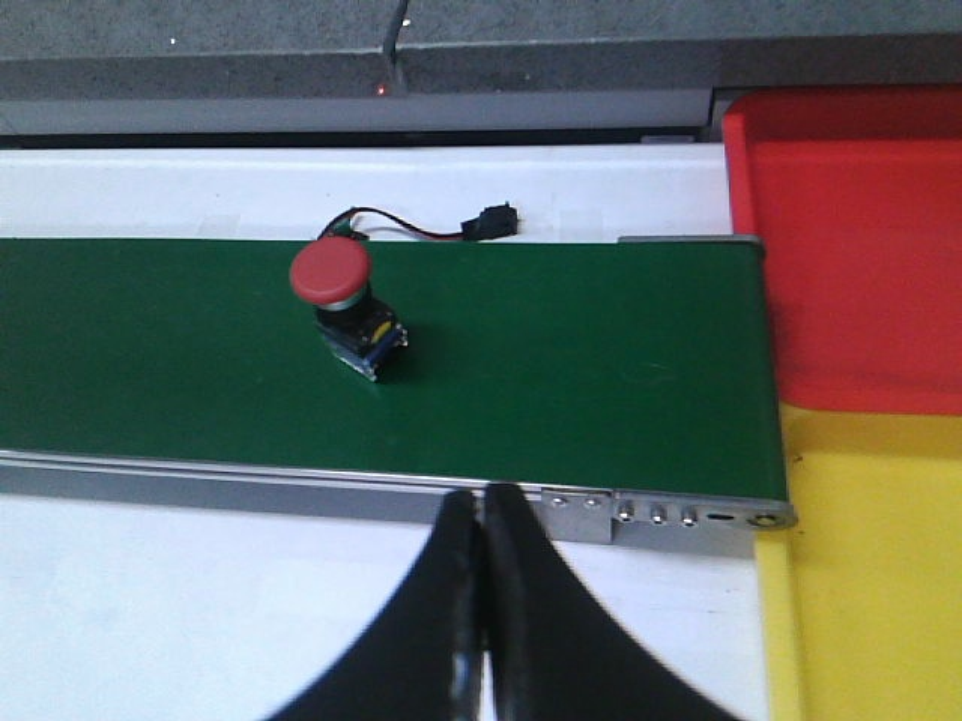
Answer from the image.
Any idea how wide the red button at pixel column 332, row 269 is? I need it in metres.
0.037m, roughly.
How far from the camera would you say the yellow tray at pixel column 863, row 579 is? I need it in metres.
The depth is 0.365m.
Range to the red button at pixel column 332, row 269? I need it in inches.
Its depth is about 13.3in.
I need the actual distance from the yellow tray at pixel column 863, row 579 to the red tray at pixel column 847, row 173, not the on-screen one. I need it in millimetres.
Straight line: 277mm.
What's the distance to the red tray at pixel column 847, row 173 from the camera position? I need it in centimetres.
50.6cm, roughly.
